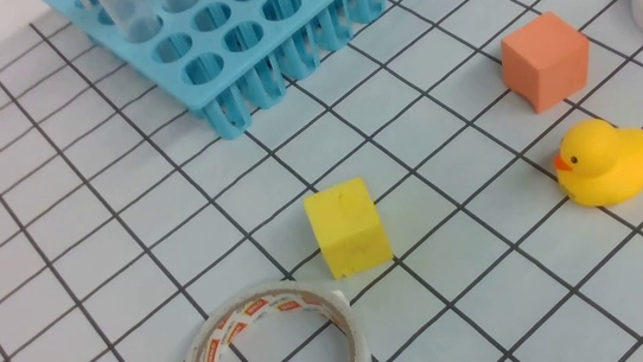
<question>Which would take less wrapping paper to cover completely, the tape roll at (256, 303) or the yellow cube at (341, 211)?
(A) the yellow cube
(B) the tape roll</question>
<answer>(A) the yellow cube</answer>
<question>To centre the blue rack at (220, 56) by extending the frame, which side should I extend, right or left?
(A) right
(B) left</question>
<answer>(B) left</answer>
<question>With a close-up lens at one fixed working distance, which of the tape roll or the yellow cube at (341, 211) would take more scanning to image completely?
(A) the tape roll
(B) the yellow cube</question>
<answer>(A) the tape roll</answer>
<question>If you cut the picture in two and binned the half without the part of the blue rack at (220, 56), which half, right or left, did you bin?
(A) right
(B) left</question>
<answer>(A) right</answer>
